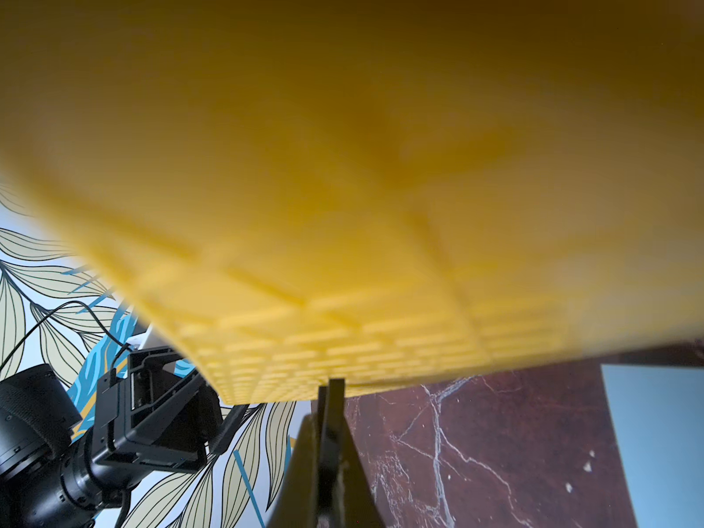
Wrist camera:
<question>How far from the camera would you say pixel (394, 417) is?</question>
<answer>The camera is separated from pixel (394, 417) by 11.6 inches.</answer>
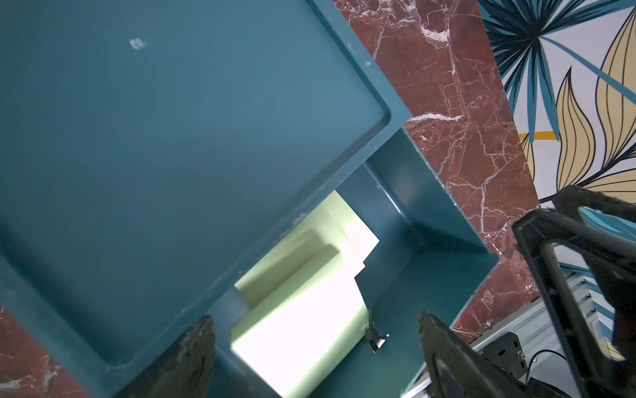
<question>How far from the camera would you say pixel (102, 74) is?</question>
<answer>The camera is separated from pixel (102, 74) by 3.7 inches.</answer>
